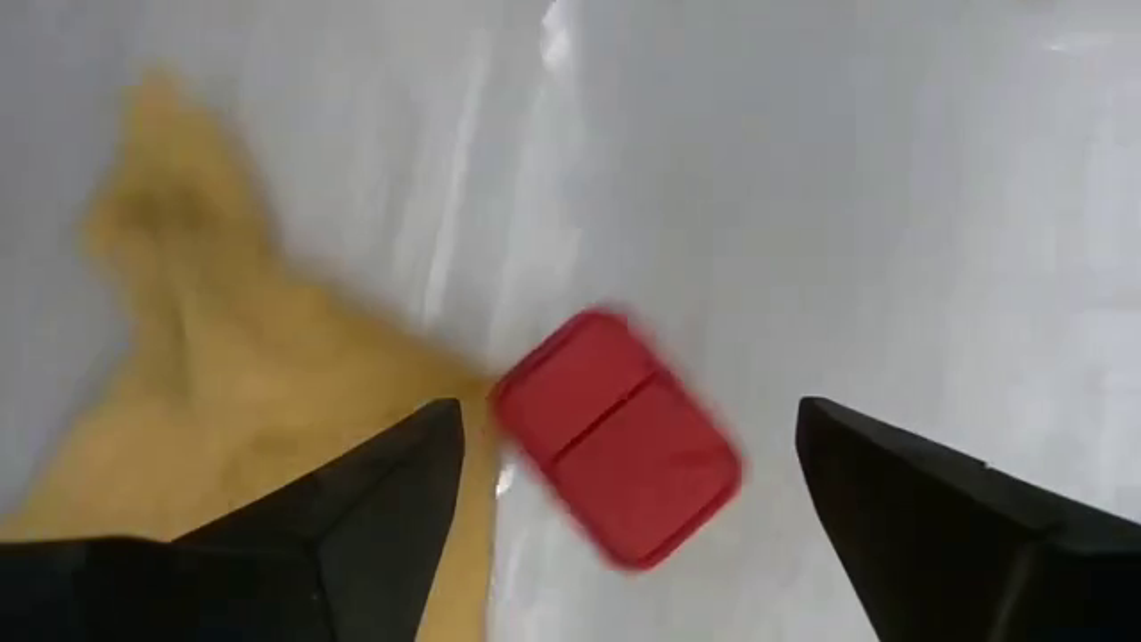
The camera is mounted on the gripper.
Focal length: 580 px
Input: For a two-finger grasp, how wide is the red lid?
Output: ~4.4 cm
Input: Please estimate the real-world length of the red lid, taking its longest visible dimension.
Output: ~6.5 cm
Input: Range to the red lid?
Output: ~15.8 cm
